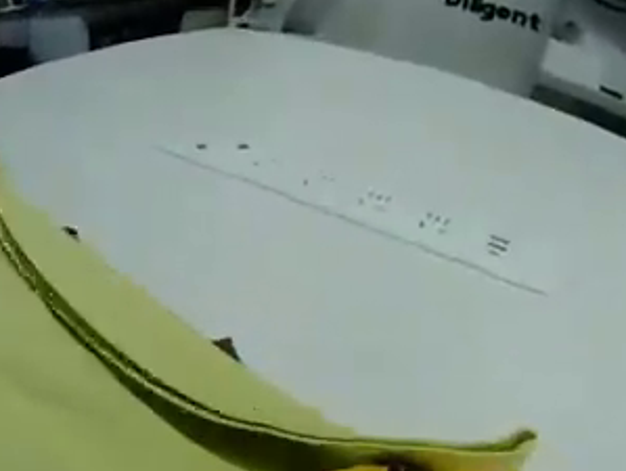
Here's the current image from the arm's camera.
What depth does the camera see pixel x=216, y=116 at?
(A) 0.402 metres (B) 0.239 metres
A
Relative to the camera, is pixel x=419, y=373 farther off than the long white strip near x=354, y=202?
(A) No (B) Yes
A
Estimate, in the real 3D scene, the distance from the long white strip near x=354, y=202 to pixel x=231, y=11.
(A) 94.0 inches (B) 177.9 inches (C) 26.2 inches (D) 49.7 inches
A
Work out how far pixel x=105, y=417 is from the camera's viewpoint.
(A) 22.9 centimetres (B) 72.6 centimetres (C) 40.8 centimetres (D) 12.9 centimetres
D
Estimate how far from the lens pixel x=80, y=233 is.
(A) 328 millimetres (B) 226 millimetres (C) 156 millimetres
B
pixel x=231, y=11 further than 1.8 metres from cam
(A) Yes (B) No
A
